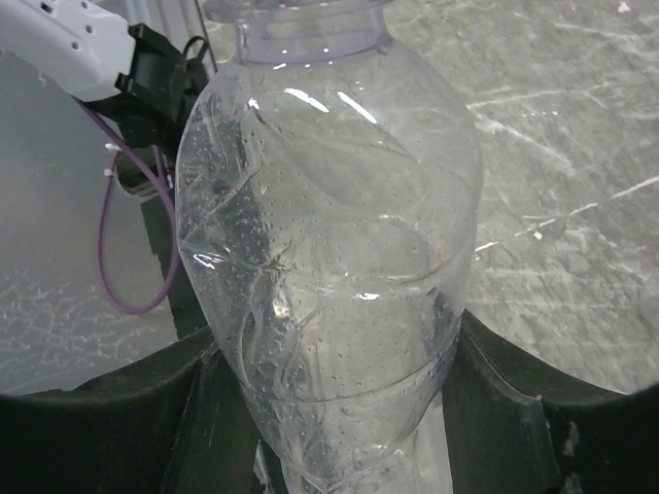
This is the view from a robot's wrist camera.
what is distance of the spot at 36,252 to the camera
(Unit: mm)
About 562 millimetres
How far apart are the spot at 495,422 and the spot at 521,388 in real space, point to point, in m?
About 0.007 metres
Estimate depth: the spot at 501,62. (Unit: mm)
About 453 millimetres
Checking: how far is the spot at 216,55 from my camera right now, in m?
About 0.557 metres
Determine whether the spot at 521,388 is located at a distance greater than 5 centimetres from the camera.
Yes
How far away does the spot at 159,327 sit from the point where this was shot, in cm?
About 49.4 centimetres
